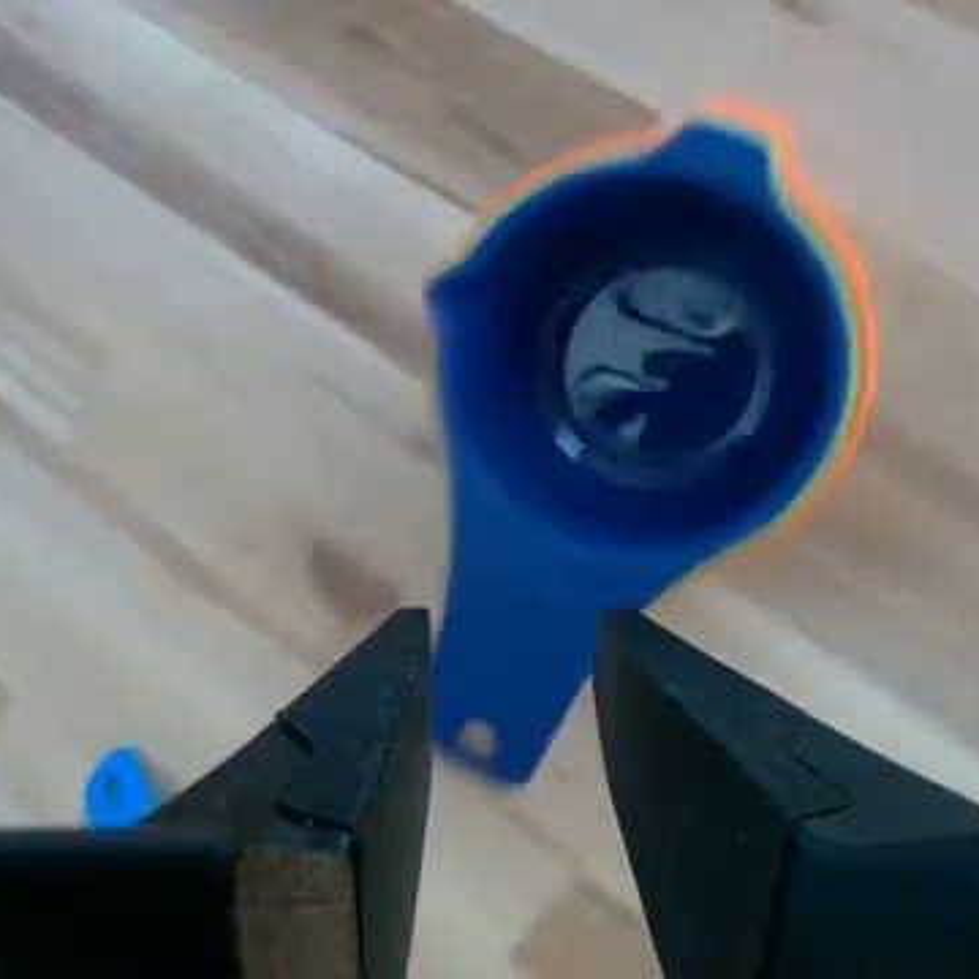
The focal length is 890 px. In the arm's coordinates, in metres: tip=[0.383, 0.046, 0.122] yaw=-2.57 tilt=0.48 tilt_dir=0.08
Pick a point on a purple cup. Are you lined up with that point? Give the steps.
Purple cup: pixel (656, 409)
Spot straight below the gripper: (645, 545)
Offset right in the image ~ -0.007 m
Offset up in the image ~ 0.025 m
Image right, in the arm's axes = (cos(yaw), sin(yaw)) = (cos(-2.57), sin(-2.57)) = (-0.841, -0.541)
Image up, in the arm's axes = (-sin(yaw), cos(yaw)) = (0.541, -0.841)
Move = offset right * image right + offset up * image up = -0.007 * (-0.841, -0.541) + 0.025 * (0.541, -0.841) = (0.019, -0.017) m
Target = tip + move = (0.383, 0.046) + (0.019, -0.017) = (0.402, 0.029) m
Distance to move = sqrt(0.019**2 + (-0.017)**2) = 0.025 m
Lined up (within 0.02 m)? 0.025 >= 0.02, so no
